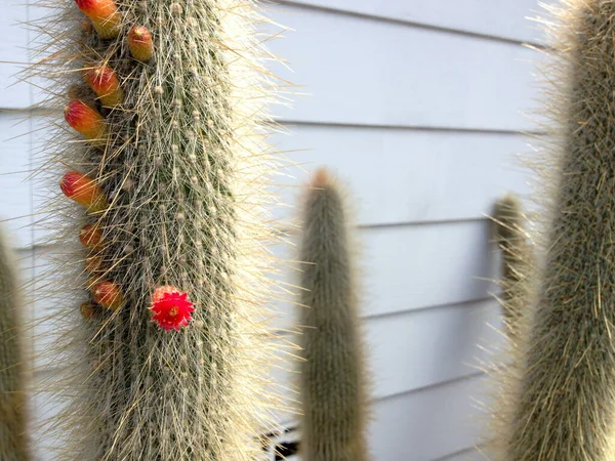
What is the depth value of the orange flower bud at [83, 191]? 421 millimeters
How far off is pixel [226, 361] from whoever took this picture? 449 millimeters
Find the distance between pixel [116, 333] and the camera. 434 millimeters
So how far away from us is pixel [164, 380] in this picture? 436 millimeters
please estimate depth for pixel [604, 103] 567 millimeters
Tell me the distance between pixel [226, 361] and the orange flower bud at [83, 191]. 106 millimeters
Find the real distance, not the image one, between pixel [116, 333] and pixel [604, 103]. 327 millimeters
